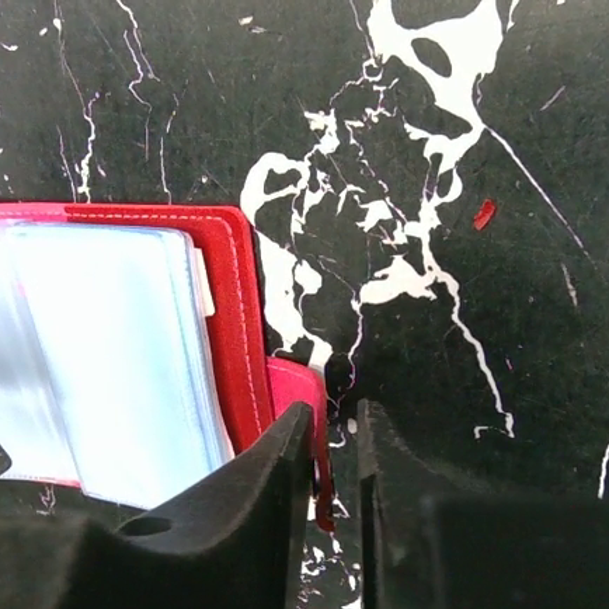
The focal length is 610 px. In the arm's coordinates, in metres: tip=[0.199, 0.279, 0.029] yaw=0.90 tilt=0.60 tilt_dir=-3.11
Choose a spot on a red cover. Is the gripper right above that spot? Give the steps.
Red cover: pixel (249, 372)
Spot straight below the gripper: (356, 386)
Offset right in the picture ≈ -0.030 m
Offset up in the picture ≈ 0.001 m
Picture right, in the arm's axes = (cos(yaw), sin(yaw)) = (cos(0.90), sin(0.90)) = (0.622, 0.783)
Picture up, in the arm's axes = (-sin(yaw), cos(yaw)) = (-0.783, 0.622)
Move = offset right × picture right + offset up × picture up = -0.030 × (0.622, 0.783) + 0.001 × (-0.783, 0.622) = (-0.019, -0.023) m
Goal = tip + move = (0.199, 0.279) + (-0.019, -0.023) = (0.180, 0.256) m
Length of the move = √((-0.019)² + (-0.023)²) = 0.030 m
Lined up (within 0.02 m)? 0.030 ≥ 0.02, so no
